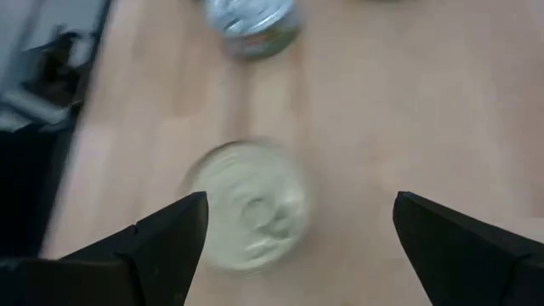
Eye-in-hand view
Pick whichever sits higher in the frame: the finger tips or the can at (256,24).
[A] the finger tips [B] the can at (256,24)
[B] the can at (256,24)
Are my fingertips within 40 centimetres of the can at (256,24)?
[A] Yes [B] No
[A] Yes
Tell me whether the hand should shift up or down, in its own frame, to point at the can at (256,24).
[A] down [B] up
[B] up
